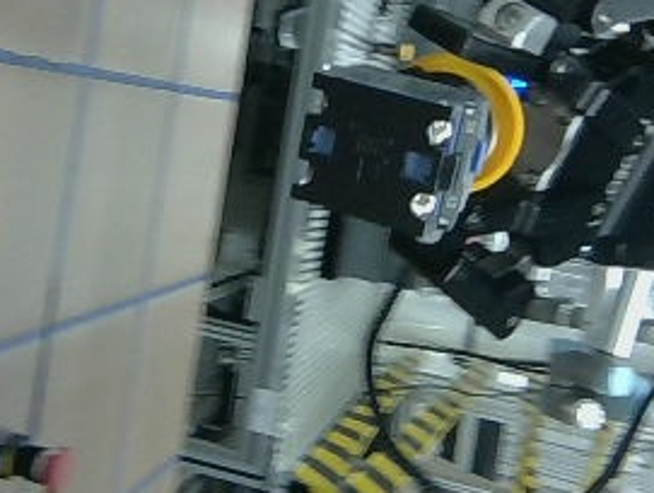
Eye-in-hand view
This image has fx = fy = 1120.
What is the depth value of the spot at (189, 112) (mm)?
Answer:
Around 1304 millimeters.
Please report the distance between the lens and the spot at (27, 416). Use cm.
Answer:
I'd estimate 103.8 centimeters.
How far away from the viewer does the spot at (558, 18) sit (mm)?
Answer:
The depth is 386 millimeters.
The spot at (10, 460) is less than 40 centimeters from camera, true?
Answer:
nope
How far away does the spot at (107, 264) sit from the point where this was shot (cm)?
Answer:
114.6 centimeters or so.
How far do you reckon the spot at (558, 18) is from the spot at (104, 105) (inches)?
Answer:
Looks like 28.8 inches.
